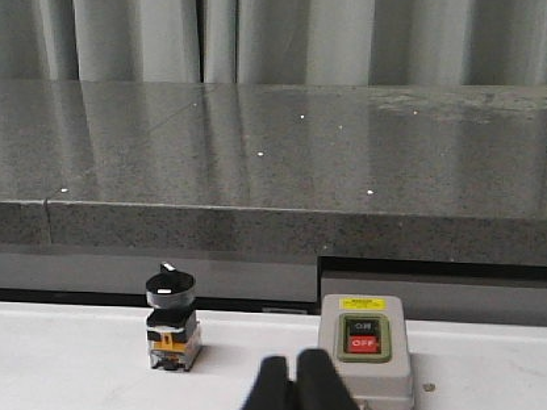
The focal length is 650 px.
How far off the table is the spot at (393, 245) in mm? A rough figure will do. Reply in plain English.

It's 69 mm up.

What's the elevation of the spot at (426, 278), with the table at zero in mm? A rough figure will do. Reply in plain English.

It's 36 mm up.

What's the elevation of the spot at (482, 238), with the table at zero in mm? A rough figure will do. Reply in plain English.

It's 78 mm up.

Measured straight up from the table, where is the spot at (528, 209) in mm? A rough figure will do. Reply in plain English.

Its height is 95 mm.

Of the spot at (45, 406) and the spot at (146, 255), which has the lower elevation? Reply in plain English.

The spot at (45, 406) is lower.

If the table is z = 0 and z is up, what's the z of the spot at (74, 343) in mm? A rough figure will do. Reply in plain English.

Its height is 0 mm.

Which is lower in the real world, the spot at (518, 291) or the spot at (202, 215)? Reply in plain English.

The spot at (518, 291) is lower.

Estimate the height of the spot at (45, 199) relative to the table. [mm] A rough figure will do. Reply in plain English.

It's 94 mm up.

